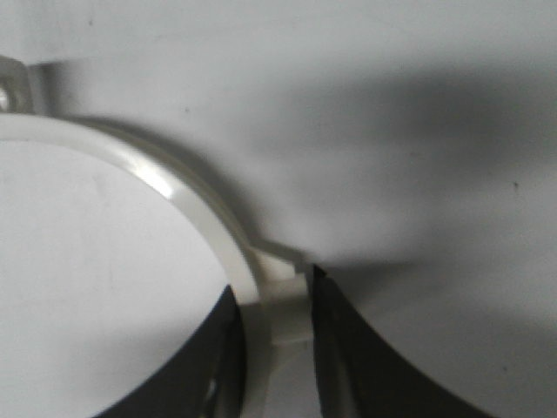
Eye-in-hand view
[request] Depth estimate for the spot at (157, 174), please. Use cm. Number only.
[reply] 10.7
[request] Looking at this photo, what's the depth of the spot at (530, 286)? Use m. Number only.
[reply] 0.129
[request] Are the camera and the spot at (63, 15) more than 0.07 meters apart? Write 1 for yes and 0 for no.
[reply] 1
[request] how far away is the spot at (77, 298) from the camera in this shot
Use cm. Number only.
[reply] 13.1
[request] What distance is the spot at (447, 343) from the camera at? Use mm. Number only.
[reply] 131
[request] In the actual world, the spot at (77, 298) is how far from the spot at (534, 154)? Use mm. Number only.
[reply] 142
